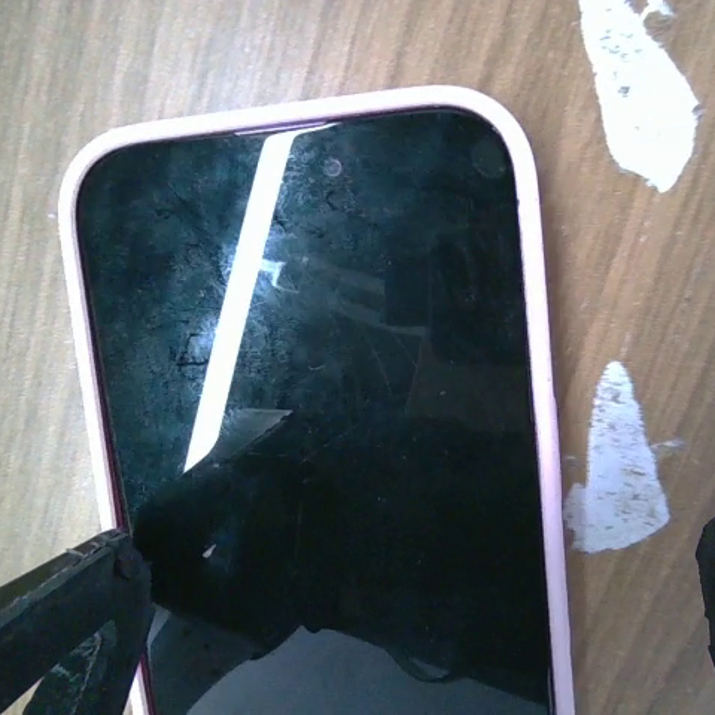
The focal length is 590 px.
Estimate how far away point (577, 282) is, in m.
0.099
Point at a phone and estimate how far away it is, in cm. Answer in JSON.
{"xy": [307, 294], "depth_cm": 9.8}
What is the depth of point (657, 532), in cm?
10.4
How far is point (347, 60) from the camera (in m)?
0.097
